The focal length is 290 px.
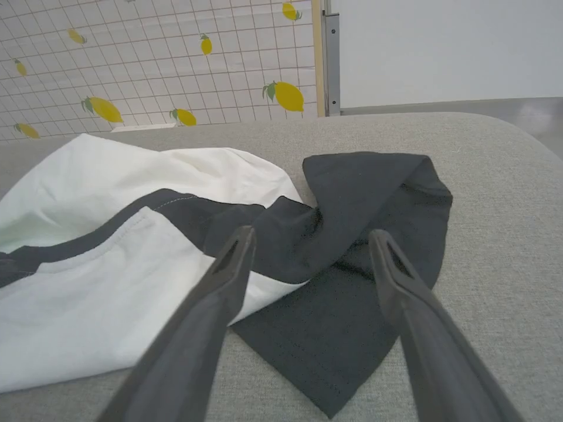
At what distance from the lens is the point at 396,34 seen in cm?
81.6

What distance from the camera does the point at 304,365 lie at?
0.158 meters

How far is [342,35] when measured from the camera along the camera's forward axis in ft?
2.737

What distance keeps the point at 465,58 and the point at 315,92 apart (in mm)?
491

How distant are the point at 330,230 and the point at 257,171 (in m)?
0.095

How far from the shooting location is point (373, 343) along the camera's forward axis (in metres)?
0.162

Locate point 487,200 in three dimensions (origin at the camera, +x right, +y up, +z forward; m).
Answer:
(0.179, 0.009, 0.239)

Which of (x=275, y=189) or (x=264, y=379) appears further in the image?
(x=275, y=189)

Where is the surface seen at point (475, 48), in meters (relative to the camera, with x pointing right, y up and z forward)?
(0.579, 0.488, 0.812)

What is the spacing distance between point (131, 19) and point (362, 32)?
61.9 centimetres

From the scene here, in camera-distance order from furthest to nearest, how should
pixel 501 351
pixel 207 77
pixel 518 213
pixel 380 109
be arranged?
pixel 380 109 > pixel 207 77 > pixel 518 213 > pixel 501 351

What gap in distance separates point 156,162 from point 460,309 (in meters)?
0.244

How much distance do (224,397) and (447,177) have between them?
0.831ft

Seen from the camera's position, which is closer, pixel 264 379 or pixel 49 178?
pixel 264 379

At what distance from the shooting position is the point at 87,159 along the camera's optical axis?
23.5 cm

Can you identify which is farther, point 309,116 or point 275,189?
point 309,116

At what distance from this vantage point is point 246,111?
2.807 ft

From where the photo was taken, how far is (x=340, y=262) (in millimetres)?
199

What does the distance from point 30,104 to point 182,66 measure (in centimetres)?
54.0

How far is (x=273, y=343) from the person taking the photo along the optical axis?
0.168m

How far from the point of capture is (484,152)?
0.293m

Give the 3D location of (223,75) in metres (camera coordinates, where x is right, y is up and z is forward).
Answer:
(-0.158, 0.368, 0.792)

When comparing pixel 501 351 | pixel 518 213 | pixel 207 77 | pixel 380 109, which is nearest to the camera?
pixel 501 351
